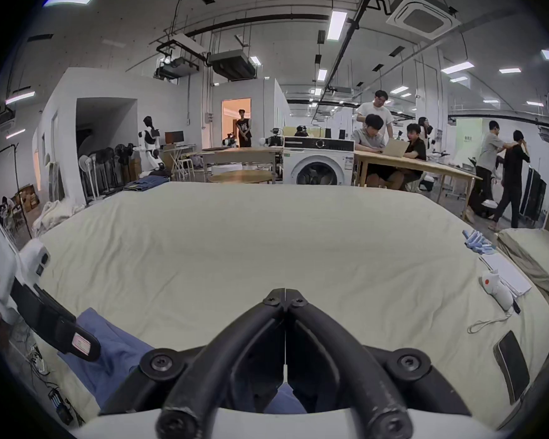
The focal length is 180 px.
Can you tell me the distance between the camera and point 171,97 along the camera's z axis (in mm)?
4288

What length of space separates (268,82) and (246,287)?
6.852 m

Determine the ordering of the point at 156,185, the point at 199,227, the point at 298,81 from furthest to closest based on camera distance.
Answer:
the point at 298,81 > the point at 156,185 > the point at 199,227

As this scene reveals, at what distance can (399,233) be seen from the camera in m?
0.462

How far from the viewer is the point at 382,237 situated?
44.6 centimetres

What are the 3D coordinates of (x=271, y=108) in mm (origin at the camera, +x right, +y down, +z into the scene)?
(-149, -3878, 5454)

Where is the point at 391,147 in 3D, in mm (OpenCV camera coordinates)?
(1194, -736, 1475)

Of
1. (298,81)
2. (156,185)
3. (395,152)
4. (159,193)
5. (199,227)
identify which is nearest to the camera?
(199,227)

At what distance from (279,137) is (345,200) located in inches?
88.58

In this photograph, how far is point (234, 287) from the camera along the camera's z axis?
305 mm

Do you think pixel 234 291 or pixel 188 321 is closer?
pixel 188 321

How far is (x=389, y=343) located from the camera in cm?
18.0

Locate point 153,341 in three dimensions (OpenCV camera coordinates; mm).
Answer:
(-181, 180, 184)

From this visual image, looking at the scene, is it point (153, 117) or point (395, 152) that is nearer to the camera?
point (395, 152)

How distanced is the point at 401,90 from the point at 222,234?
8389 millimetres

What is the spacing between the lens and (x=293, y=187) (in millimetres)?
942

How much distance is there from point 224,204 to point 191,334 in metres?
0.539

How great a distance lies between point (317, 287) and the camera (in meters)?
0.302

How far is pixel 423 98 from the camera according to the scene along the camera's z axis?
3.714 metres

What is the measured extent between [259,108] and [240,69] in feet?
5.263

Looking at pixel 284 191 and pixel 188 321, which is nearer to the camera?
pixel 188 321

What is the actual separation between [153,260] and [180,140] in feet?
19.149

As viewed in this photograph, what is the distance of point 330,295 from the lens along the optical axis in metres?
0.283
